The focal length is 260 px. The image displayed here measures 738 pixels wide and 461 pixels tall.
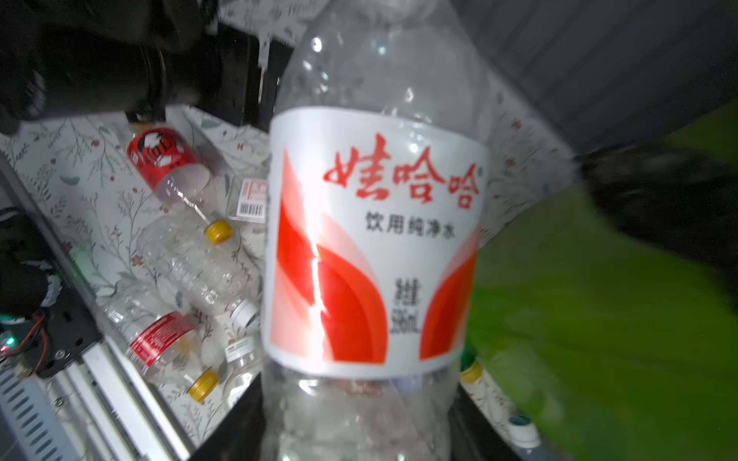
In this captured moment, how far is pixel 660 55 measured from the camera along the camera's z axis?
13.56 inches

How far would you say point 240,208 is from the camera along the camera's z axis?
1.238 feet

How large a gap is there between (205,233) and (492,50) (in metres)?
0.604

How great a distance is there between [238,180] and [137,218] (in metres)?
0.144

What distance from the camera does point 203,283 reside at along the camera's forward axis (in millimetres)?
351

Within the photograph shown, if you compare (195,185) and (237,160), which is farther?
(237,160)

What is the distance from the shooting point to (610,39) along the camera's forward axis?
372 mm

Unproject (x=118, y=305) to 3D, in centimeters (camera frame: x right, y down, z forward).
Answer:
(-29.5, 9.4, 32.0)

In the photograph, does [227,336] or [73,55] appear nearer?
[73,55]

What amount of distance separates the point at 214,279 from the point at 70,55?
286 millimetres

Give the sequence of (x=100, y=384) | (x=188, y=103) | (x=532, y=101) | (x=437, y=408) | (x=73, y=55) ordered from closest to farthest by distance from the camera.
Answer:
(x=437, y=408) < (x=73, y=55) < (x=188, y=103) < (x=100, y=384) < (x=532, y=101)

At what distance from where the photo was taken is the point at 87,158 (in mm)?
376

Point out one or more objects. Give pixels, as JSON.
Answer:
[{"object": "clear bottle", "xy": [375, 239]}]

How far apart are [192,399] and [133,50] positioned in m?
0.353

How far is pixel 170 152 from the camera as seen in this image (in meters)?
0.321

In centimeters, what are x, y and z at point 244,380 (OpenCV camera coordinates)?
(-12.8, 16.7, 29.6)

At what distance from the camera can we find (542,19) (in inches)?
16.43

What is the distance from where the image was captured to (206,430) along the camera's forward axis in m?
0.313
